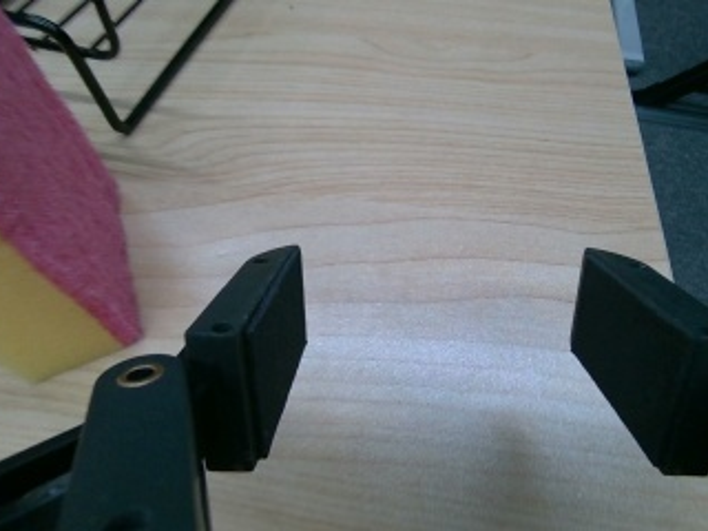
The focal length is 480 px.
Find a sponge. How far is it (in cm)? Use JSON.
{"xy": [34, 297], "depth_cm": 10.8}
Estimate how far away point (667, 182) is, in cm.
102.2
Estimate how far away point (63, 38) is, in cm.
14.8
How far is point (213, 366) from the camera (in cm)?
6.9
